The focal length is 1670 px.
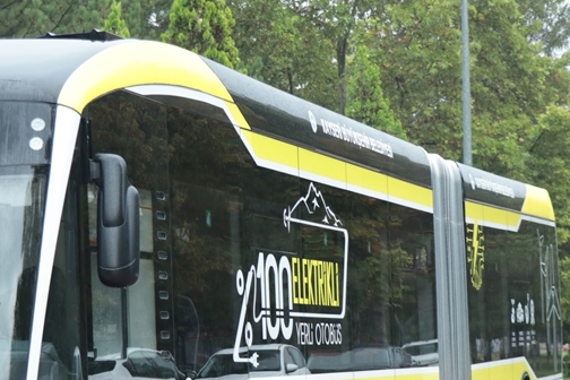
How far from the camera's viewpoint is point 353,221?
47.1 feet

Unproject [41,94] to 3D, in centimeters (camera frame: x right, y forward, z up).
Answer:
(-130, 888, 51)

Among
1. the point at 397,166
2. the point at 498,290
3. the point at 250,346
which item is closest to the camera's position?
the point at 250,346

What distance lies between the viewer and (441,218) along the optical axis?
17604 mm

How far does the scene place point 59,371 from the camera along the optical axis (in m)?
8.66

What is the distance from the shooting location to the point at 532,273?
21716 millimetres

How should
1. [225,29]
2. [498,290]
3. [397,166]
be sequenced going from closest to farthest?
[397,166] < [498,290] < [225,29]

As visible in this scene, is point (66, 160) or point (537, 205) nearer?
point (66, 160)

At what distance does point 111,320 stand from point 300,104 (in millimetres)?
4665

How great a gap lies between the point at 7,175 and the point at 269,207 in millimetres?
3674

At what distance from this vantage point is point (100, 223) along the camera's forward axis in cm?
866

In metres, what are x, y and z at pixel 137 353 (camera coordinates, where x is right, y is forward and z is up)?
(-0.85, 9.54, -0.94)

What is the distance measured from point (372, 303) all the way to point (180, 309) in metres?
4.59

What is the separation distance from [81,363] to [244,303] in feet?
8.96

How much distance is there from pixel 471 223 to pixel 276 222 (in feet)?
22.5

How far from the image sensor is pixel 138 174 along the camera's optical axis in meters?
9.83

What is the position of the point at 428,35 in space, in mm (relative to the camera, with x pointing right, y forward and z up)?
(3494, 41594, 3779)

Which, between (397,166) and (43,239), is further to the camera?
(397,166)

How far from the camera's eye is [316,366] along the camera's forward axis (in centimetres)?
1285

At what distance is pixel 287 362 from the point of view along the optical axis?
12.2 meters

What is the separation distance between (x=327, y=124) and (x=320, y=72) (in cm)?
3073

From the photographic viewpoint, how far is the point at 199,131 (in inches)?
428
